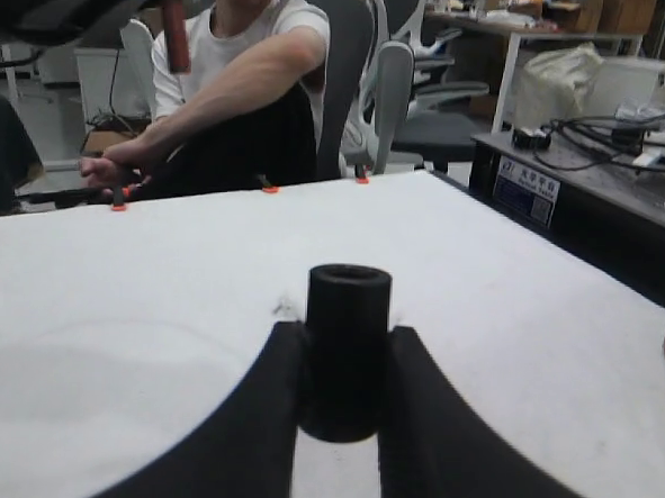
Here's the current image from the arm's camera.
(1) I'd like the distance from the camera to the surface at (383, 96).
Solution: 133.7 centimetres
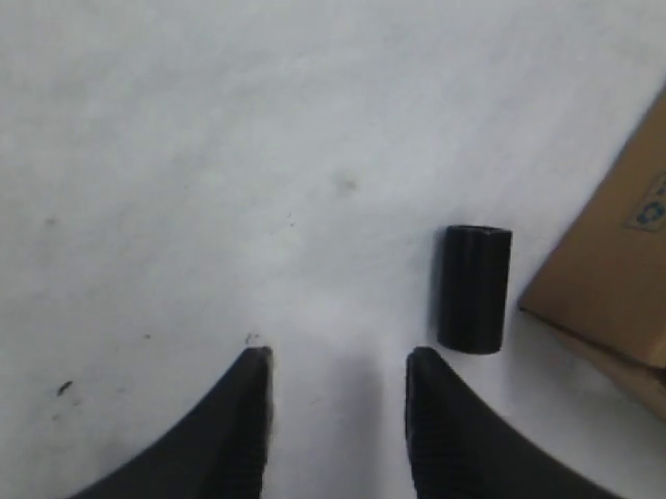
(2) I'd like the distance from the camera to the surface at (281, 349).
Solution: 10.0 centimetres
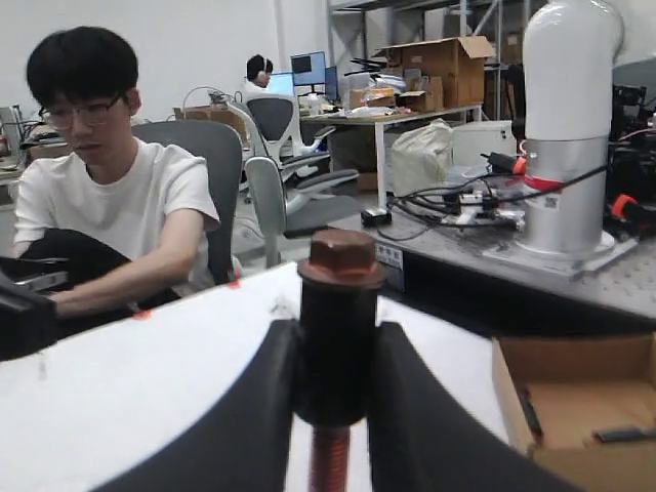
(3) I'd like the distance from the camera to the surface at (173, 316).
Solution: 72.3 centimetres
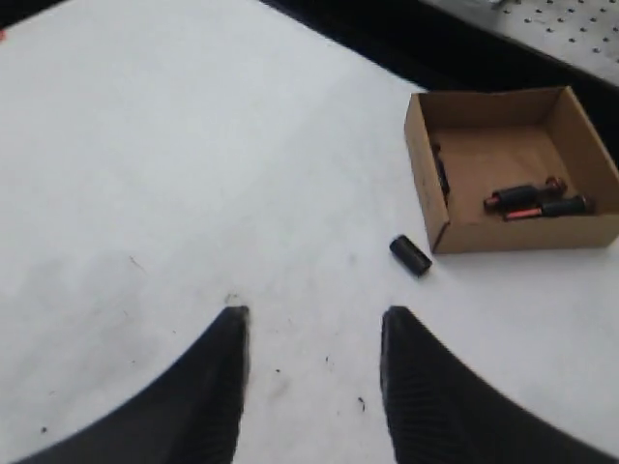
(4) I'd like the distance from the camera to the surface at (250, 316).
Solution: 36.2 centimetres
